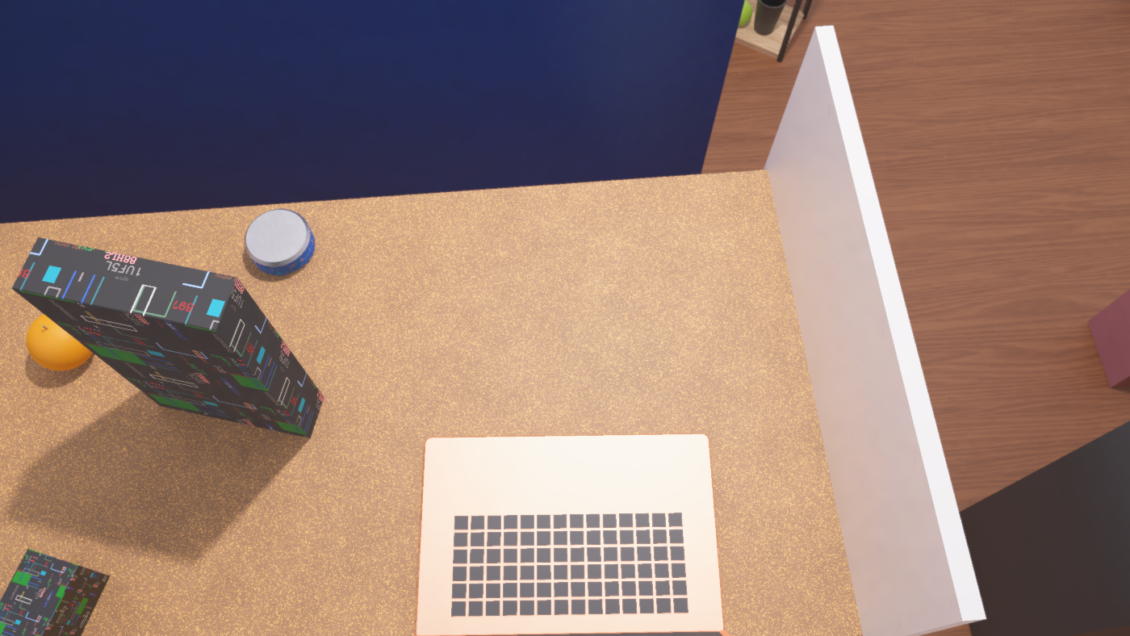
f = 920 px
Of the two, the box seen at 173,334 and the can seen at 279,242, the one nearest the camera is the box.
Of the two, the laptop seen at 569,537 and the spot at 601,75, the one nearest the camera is the laptop seen at 569,537.
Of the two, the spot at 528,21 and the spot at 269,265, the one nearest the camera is the spot at 269,265.
